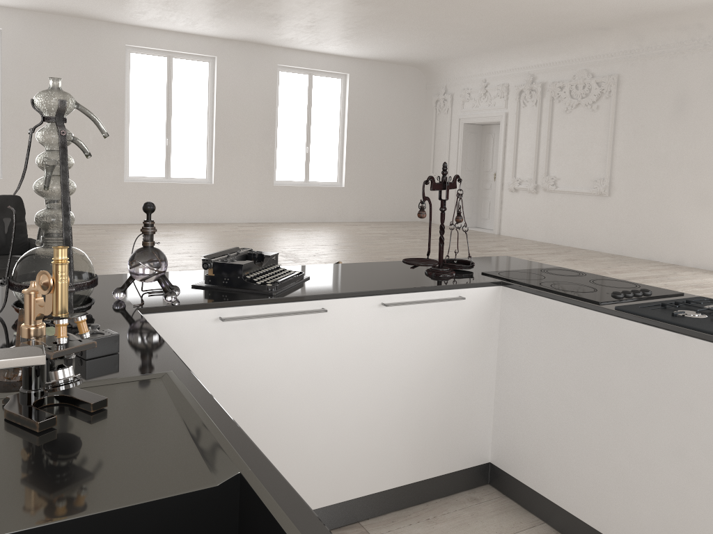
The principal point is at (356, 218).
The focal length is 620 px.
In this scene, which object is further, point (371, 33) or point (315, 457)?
point (371, 33)

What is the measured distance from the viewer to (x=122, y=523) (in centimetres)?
81

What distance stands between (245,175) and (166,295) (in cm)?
1153

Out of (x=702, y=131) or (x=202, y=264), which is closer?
(x=202, y=264)

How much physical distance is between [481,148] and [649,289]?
12295 mm

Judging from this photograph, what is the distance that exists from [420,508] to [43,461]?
1.85 m

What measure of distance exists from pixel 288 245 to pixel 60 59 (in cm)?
561

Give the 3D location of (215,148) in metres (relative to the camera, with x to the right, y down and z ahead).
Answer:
(-2.94, -1.45, 12.83)

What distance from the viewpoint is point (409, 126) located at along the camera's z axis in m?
15.2

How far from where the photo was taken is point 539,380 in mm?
2380

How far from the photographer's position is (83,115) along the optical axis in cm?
1152

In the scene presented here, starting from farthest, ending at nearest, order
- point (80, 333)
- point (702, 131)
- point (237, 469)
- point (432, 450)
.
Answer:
point (702, 131)
point (432, 450)
point (80, 333)
point (237, 469)

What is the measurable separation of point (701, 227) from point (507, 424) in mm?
8295

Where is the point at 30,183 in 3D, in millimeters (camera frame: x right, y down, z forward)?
(-5917, -630, 11188)

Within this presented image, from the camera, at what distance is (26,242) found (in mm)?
5125

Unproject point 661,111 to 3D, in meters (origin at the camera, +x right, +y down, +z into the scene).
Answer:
(4.93, -1.72, 9.93)

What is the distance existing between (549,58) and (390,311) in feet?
35.4

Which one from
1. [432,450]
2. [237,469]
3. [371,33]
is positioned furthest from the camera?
[371,33]

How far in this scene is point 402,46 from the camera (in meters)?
12.7

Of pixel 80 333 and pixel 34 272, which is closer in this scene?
pixel 80 333

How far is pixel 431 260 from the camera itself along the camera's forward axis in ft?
8.26

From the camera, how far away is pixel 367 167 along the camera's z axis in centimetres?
1472

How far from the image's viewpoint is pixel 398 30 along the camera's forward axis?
442 inches
